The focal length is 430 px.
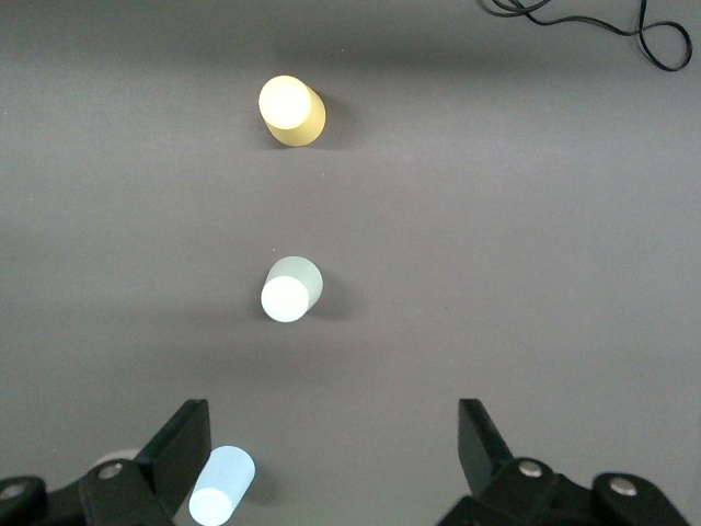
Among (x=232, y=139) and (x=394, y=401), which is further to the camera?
(x=394, y=401)

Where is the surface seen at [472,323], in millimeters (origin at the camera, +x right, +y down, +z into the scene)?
(165, 82, 588)

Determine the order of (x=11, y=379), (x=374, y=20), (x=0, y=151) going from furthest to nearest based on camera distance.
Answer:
(x=11, y=379)
(x=0, y=151)
(x=374, y=20)

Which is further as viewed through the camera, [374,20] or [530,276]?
[530,276]

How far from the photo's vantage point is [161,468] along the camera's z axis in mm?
116

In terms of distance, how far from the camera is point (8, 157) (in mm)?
558

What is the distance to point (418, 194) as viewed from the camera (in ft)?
1.832

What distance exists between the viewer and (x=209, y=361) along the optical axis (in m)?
0.603

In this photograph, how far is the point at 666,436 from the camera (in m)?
0.614

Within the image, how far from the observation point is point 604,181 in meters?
0.552

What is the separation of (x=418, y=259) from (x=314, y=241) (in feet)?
0.466

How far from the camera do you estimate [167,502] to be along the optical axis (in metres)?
0.121

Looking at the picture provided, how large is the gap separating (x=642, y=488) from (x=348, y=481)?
2.002ft

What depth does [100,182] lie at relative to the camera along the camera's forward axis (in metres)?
0.562

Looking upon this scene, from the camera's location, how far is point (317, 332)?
0.594 metres

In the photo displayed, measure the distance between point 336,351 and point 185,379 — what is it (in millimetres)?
223

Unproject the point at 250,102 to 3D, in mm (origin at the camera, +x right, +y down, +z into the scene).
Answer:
(-132, -208, 542)

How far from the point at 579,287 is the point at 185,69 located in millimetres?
595

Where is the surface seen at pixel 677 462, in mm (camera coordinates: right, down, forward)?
(478, 293, 621)

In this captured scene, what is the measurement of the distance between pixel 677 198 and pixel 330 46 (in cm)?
49.5

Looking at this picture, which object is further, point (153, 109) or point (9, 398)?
point (9, 398)

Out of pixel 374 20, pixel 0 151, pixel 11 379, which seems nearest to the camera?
pixel 374 20

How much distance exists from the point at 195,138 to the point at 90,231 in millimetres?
196
